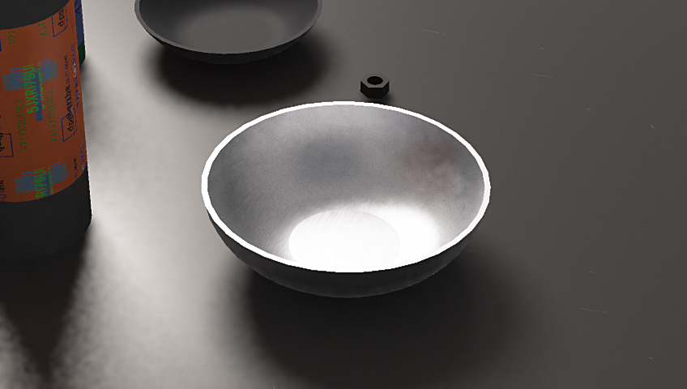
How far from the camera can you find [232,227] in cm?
102.3

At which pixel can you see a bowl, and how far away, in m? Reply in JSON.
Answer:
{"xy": [345, 197], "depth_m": 1.072}

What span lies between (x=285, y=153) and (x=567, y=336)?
205mm

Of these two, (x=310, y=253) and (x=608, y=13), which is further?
(x=608, y=13)

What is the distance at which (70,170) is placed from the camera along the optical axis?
39.95 inches

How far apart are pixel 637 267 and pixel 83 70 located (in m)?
0.39

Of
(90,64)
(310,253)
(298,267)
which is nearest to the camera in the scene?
(298,267)

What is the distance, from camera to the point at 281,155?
3.514 ft

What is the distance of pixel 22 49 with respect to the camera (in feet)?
3.12

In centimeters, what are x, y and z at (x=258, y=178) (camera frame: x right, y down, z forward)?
(-4.9, -0.9, 106.0)

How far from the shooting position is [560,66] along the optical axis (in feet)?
3.93

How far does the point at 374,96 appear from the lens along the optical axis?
1.17 m

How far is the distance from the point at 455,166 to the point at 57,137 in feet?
0.74

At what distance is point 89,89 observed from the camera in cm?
117.0

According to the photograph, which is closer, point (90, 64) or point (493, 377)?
point (493, 377)

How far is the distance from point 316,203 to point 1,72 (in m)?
0.21

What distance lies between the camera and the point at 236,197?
1043 mm

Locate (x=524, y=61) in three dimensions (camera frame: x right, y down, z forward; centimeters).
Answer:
(11.9, -8.7, 120.3)
